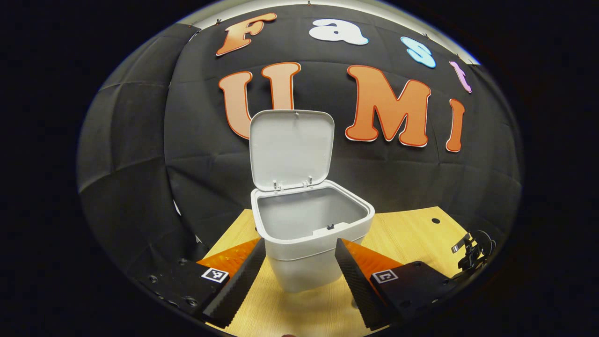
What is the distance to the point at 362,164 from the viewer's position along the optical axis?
53.3 cm

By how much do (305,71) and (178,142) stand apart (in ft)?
1.975

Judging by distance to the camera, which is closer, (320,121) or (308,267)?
(308,267)

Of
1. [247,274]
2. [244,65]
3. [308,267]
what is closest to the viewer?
[247,274]

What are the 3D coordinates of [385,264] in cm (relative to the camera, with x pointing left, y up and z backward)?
(-6.3, -7.6, -7.7)

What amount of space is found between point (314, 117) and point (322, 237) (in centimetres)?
29.4

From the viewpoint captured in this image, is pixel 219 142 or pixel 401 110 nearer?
pixel 401 110

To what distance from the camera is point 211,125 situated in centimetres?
50.2

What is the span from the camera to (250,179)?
0.619 metres

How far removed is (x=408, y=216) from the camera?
602 millimetres

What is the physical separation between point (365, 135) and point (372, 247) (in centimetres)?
47.9

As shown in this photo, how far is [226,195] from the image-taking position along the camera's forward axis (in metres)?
0.653

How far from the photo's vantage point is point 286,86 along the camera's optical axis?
41.5 cm

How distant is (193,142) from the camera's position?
0.505 m

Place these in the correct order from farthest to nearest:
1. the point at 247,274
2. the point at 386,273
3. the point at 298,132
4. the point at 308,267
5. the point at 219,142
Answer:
the point at 219,142, the point at 298,132, the point at 308,267, the point at 247,274, the point at 386,273

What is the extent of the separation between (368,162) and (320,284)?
50.1 cm

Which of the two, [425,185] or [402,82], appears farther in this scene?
[425,185]

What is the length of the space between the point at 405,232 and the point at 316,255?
550mm

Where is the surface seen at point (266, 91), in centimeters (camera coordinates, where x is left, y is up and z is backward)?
(11.6, 32.0, -44.0)

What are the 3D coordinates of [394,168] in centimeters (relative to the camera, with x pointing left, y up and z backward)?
(-38.5, 2.4, -52.7)

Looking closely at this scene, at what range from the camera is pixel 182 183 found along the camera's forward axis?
55.2cm

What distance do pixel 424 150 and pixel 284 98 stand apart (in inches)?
23.69

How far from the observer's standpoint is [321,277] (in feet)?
0.906
